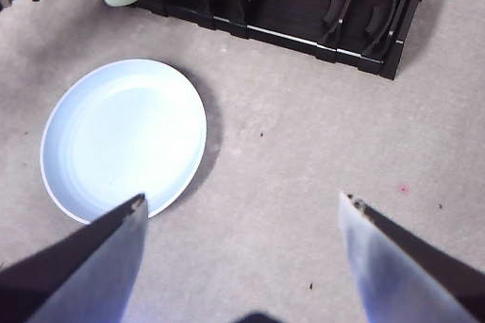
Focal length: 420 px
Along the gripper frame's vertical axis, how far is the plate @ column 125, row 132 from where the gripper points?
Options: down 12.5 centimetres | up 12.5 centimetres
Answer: down 12.5 centimetres
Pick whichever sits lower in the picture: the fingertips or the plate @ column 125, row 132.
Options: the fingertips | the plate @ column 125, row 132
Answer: the fingertips
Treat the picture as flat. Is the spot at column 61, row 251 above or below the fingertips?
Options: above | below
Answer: below
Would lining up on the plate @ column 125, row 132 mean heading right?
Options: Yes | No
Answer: No
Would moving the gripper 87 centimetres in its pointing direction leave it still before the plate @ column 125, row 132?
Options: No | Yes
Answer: No
